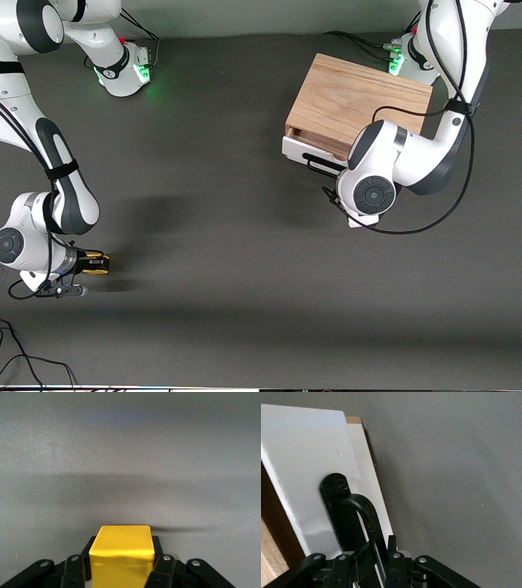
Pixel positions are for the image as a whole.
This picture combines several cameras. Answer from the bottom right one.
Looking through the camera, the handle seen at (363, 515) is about 133mm away.
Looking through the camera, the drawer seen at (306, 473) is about 133mm away.
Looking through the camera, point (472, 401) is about 211mm away.
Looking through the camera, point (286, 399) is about 332mm away.
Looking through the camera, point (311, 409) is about 140mm away.
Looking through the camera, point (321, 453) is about 147mm away.
